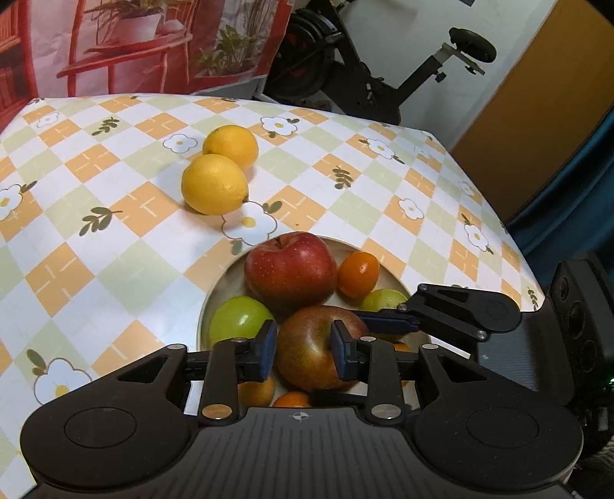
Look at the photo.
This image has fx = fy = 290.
I need the depth offset of the point at 509,125 relative to the point at 421,293, please.
16.8 in
Let me check the distance from the exercise bike at 382,98 to the point at 487,243.
37.1 in
What's the depth to the exercise bike at 382,98?
42.2 in
In this picture, how far from the camera is the point at 374,108?
44.5 in
